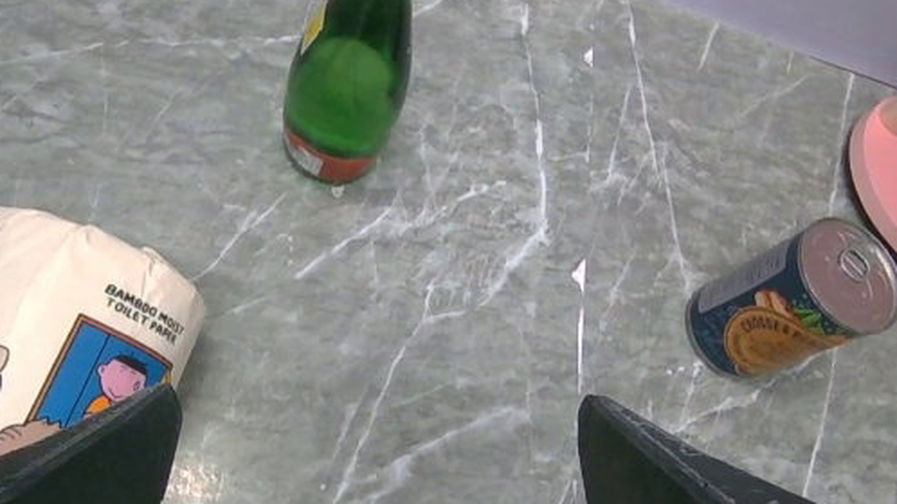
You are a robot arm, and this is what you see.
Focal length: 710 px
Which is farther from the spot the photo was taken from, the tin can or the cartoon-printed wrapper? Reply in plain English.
The tin can, by depth.
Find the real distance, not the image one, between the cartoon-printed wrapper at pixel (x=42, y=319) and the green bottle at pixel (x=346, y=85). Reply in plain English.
It comes to 19.3 centimeters.
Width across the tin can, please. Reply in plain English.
Best guess: 6.9 centimeters.
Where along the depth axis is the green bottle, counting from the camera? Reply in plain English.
I'd estimate 37.3 centimeters.
